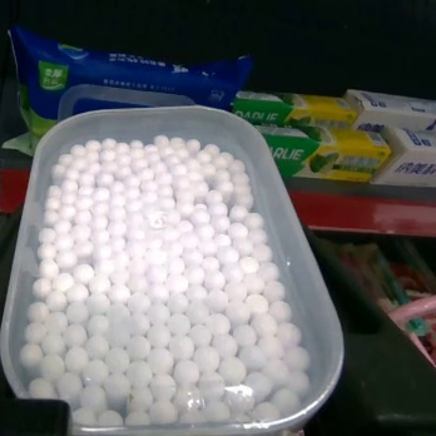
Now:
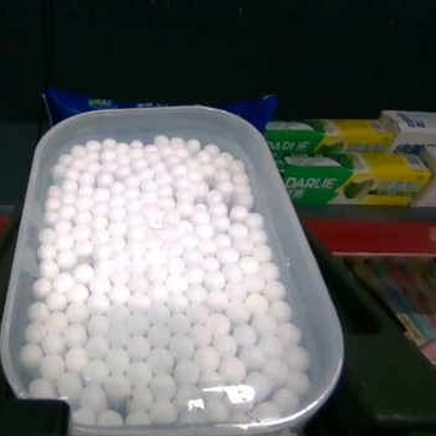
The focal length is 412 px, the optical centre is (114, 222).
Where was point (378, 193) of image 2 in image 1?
[342, 168]
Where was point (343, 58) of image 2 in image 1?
[310, 41]
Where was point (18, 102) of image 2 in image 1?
out of view
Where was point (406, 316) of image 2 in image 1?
hidden
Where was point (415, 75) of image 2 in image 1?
[374, 65]
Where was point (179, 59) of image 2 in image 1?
[151, 28]
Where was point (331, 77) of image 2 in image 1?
[298, 59]
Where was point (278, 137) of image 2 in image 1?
[249, 106]
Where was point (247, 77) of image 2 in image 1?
[217, 52]
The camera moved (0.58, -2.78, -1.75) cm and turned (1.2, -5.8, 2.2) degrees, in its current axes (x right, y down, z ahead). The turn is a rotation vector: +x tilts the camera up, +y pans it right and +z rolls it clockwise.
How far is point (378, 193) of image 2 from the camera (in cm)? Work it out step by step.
Same point in image 1: (342, 168)
Lens distortion: small
Corrected for the turn = (342, 168) rotated by (-1.2, 5.8, -2.2) degrees = (397, 163)
Parallax in y = 163 − 193 = -30 px
Pixels from centre = 163 − 222 = -59 px
Depth = (focal length × move down − pixels from centre × move ahead) / parallax = (412 × (-2.78) − (-59) × (-1.75)) / (-30) = (-1145.36 − 103.25) / (-30) = -1248.61 / (-30) = 41.6 cm
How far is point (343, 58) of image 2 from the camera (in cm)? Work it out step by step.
Same point in image 1: (310, 41)
Lens distortion: small
Corrected for the turn = (310, 41) rotated by (-1.2, 5.8, -2.2) degrees = (354, 33)
Parallax in y = 33 − 58 = -25 px
Pixels from centre = 33 − 222 = -189 px
Depth = (focal length × move down − pixels from centre × move ahead) / parallax = (412 × (-2.78) − (-189) × (-1.75)) / (-25) = (-1145.36 − 330.75) / (-25) = -1476.11 / (-25) = 59.0 cm
